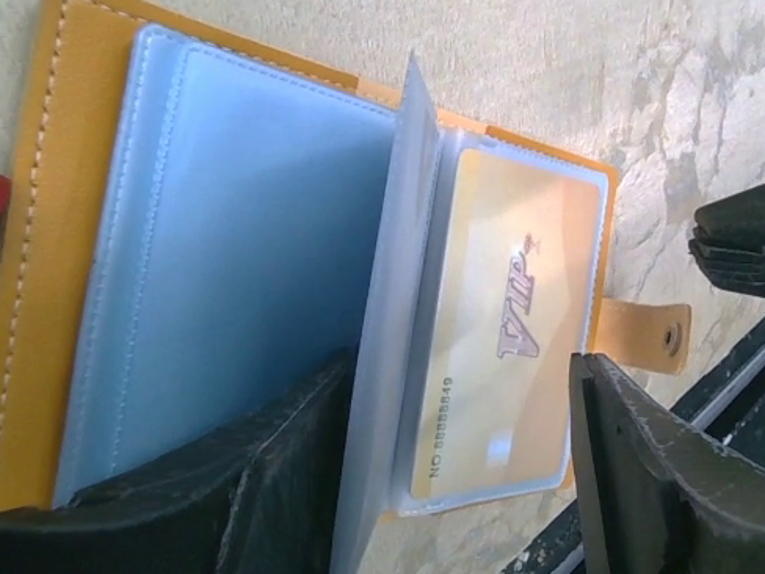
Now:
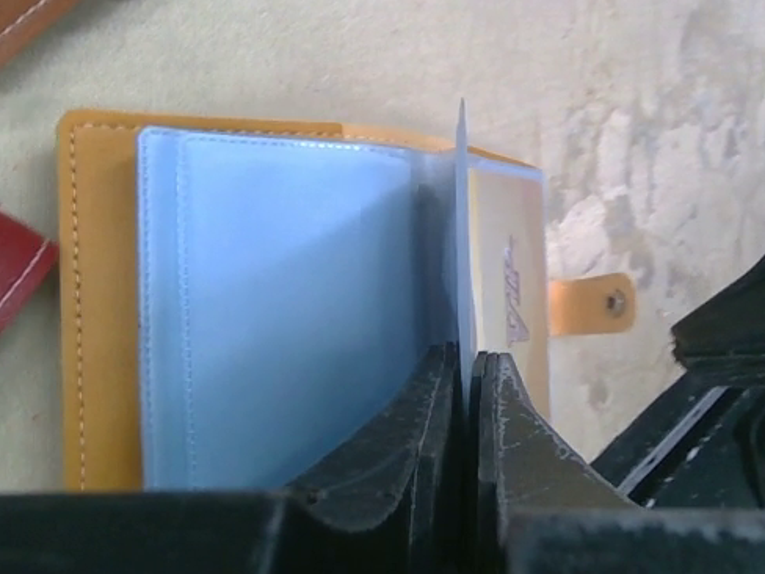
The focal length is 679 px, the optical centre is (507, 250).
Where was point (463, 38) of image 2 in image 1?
out of view
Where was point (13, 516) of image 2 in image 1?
on the gripper
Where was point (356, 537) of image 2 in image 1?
on the gripper
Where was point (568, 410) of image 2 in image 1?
hidden
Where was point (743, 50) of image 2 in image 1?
out of view
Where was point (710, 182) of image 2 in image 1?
out of view
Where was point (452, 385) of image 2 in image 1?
on the gripper
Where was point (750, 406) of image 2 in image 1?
out of view
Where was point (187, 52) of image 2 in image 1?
out of view
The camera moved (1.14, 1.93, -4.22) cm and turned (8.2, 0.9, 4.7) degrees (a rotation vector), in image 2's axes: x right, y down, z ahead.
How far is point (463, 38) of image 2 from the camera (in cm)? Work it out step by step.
In image 1: out of view, so can't triangulate
Depth ≈ 23.6 cm
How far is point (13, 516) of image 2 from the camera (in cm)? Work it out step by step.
In image 1: it moves with the camera, so can't triangulate
Depth ≈ 3.2 cm
